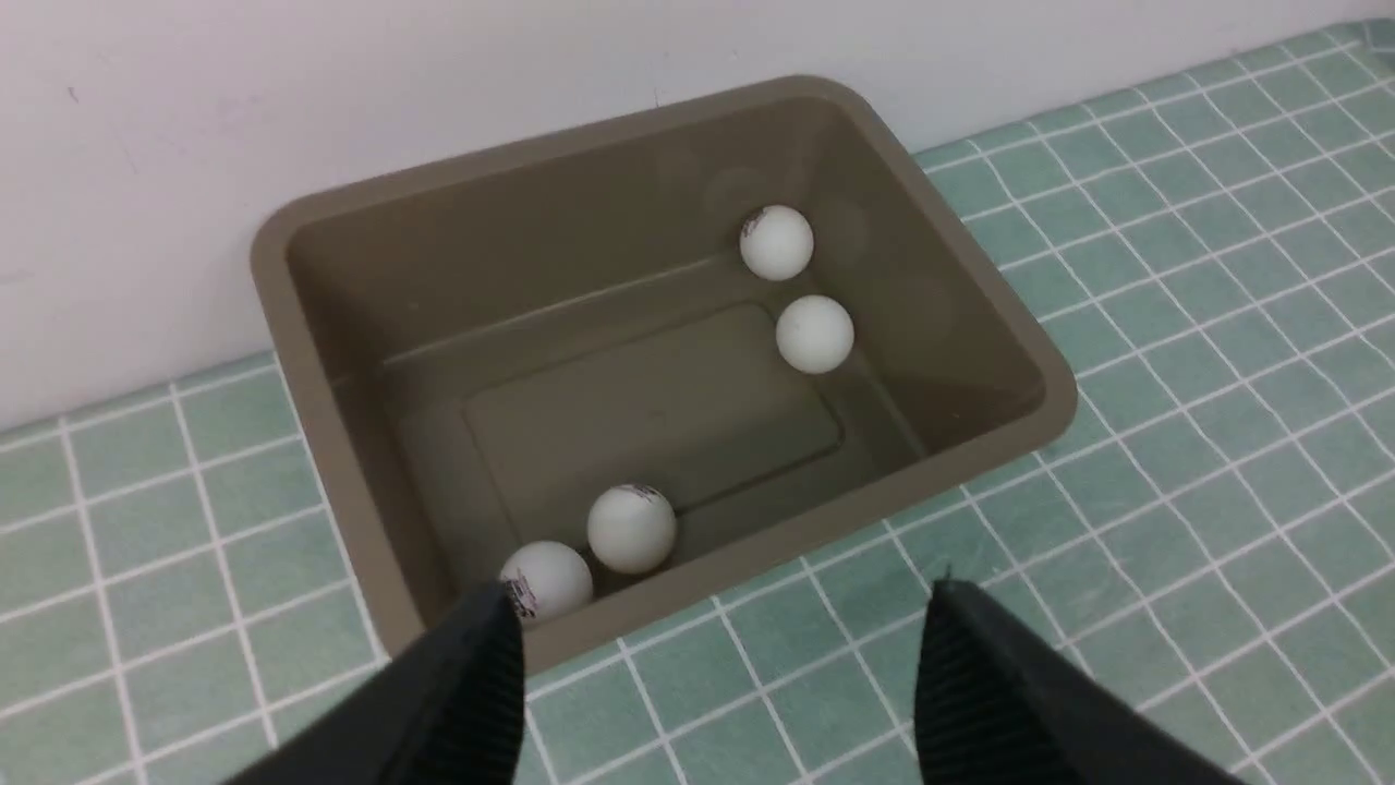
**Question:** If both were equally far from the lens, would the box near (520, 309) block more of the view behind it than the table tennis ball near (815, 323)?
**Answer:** yes

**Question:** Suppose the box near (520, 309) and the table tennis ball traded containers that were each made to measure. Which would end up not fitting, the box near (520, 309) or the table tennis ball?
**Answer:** the box

